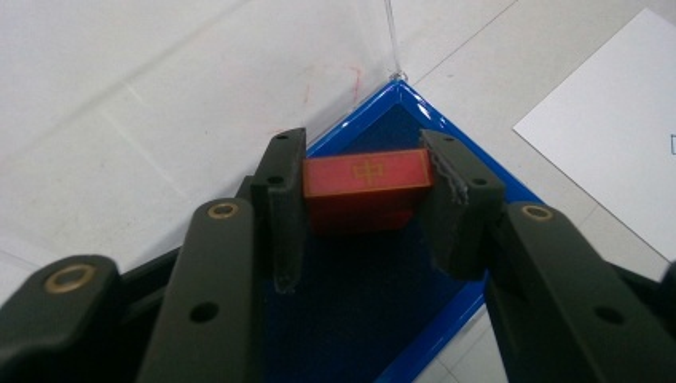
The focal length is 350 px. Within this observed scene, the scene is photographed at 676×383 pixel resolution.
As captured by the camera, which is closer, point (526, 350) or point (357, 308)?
point (526, 350)

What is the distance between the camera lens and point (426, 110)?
13.7cm

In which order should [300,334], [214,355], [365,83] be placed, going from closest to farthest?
[214,355] < [300,334] < [365,83]

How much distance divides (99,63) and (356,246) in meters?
0.154

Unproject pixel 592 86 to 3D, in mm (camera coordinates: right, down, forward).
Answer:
(118, -48, 158)

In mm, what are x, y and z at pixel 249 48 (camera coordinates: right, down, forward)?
(-43, -70, 169)

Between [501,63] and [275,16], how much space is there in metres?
0.114

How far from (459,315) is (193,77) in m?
0.153

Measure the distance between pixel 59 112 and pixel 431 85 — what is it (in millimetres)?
172

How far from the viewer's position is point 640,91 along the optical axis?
0.514 ft

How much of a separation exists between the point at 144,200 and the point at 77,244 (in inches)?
1.20

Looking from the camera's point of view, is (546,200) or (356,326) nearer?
(356,326)

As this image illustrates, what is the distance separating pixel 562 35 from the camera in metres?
0.168

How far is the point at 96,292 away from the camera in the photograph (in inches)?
2.19

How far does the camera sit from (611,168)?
145 mm

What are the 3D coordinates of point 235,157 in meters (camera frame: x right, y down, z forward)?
(-0.044, -0.015, 0.150)

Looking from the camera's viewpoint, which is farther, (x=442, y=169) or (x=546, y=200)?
(x=546, y=200)

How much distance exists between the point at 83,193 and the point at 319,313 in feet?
0.370

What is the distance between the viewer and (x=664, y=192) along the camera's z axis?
141 mm

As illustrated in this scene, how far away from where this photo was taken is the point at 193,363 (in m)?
0.045

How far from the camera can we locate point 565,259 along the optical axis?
0.063 metres

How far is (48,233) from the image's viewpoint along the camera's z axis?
0.139 m

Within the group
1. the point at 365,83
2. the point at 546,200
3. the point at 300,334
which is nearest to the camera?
the point at 300,334
